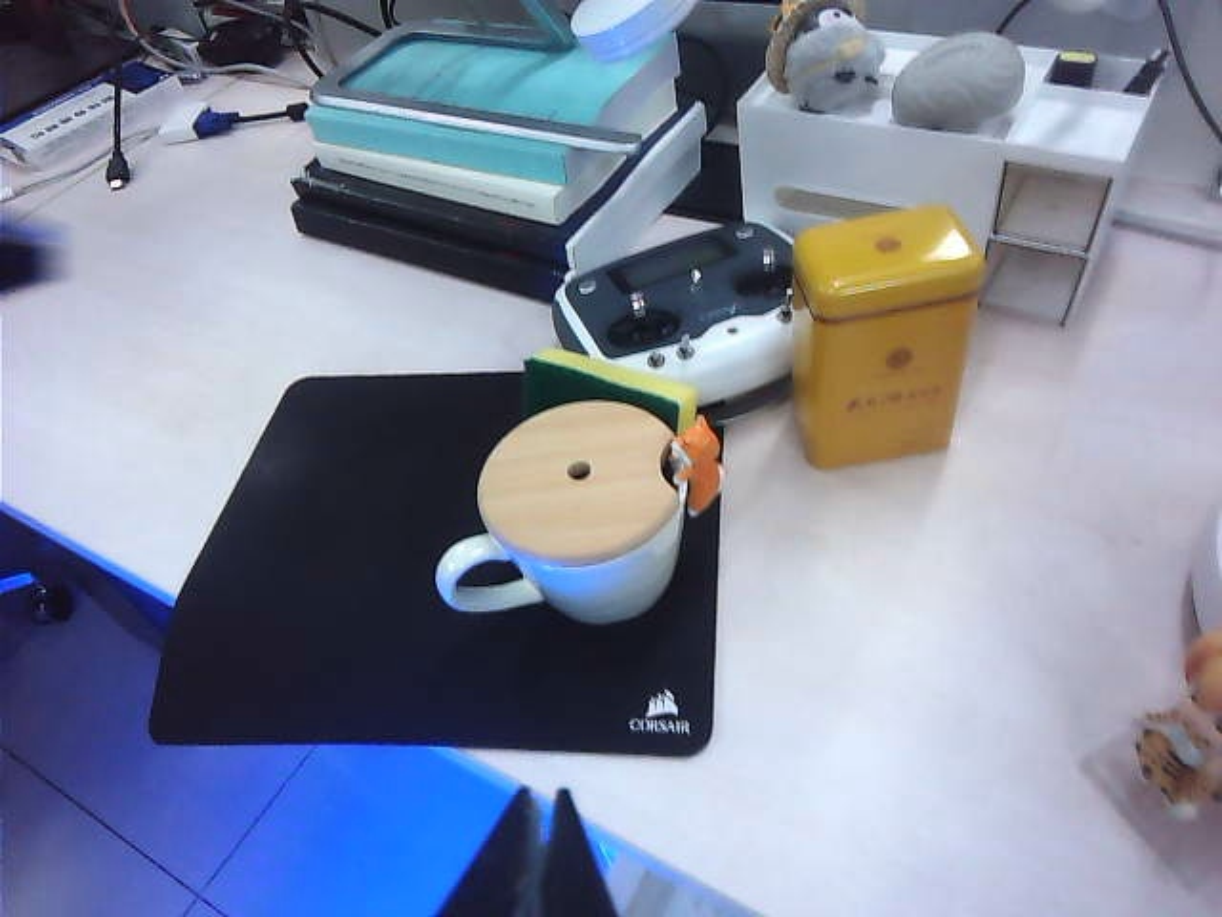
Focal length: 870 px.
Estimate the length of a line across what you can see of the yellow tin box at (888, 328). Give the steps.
Actual size ≈ 14.4 cm
Opposite edges: (888, 211), (888, 459)
Apparent size = 459 − 211 = 248 px
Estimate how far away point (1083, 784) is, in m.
0.38
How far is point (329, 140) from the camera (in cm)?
73.2
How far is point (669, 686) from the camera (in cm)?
43.7
